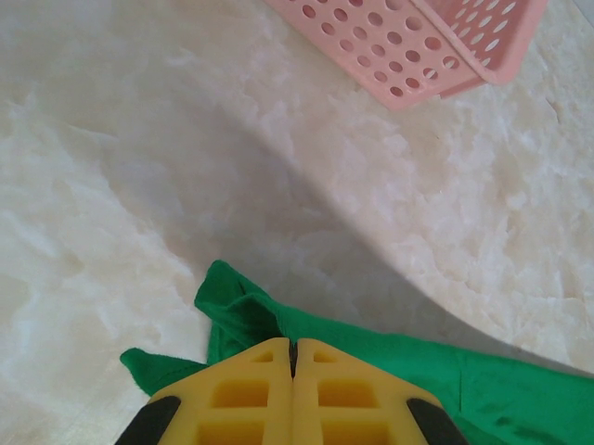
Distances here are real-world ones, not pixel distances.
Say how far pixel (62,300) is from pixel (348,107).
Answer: 20.5cm.
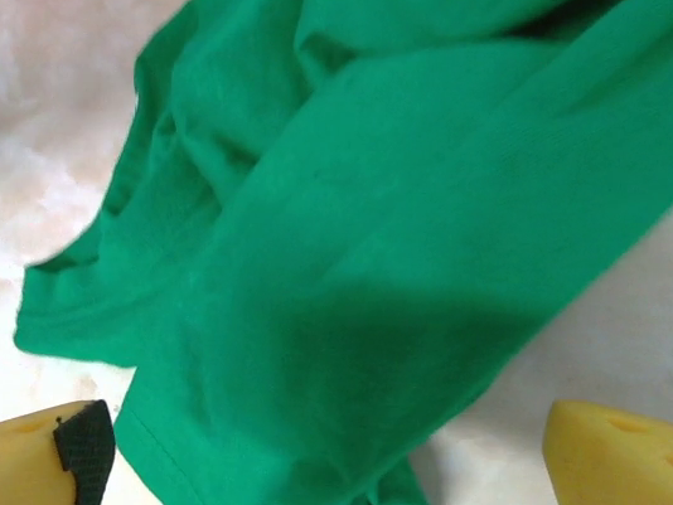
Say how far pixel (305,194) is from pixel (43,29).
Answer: 27.9cm.
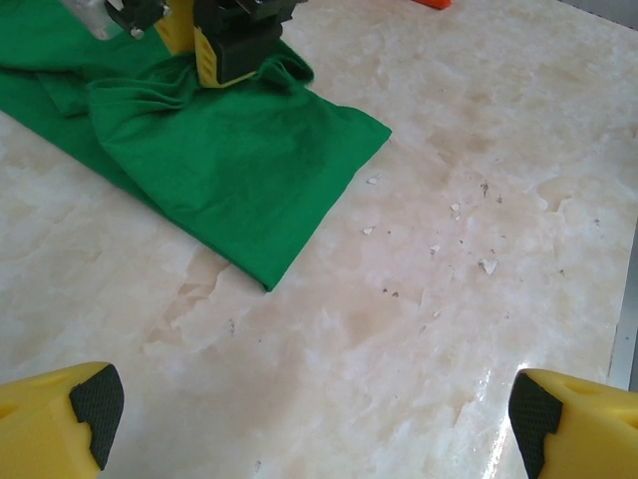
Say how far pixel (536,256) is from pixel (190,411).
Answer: 27.8cm.
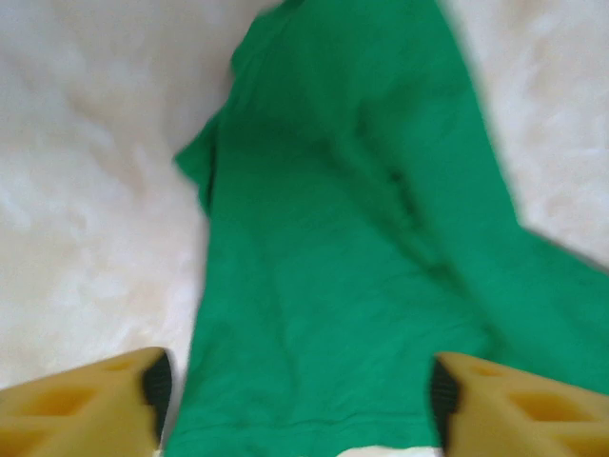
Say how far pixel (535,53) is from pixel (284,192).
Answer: 20.2cm.
